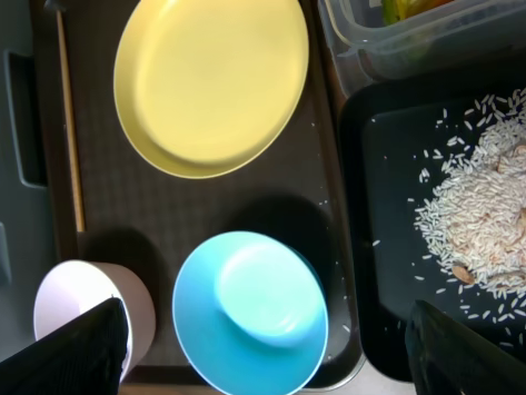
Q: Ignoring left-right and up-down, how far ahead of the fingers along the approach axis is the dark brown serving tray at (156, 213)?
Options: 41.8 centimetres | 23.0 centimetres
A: 23.0 centimetres
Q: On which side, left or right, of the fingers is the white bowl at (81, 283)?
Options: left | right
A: left
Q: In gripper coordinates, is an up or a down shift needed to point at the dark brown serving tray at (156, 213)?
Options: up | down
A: down
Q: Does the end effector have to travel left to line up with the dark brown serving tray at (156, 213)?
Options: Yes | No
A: Yes
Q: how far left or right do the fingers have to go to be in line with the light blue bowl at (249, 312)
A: 1.2 centimetres left
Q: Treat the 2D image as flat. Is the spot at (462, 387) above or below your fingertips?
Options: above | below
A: below
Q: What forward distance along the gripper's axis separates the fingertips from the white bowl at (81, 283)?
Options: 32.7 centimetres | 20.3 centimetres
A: 20.3 centimetres
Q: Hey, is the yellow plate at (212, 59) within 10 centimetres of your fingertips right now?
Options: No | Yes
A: No
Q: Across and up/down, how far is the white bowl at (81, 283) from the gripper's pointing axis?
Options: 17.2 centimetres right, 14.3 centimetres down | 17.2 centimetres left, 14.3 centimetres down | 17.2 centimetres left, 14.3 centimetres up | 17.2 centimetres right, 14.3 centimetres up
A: 17.2 centimetres left, 14.3 centimetres down
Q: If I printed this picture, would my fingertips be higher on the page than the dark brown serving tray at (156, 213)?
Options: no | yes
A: no
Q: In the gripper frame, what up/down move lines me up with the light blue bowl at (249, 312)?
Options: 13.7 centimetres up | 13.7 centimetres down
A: 13.7 centimetres down
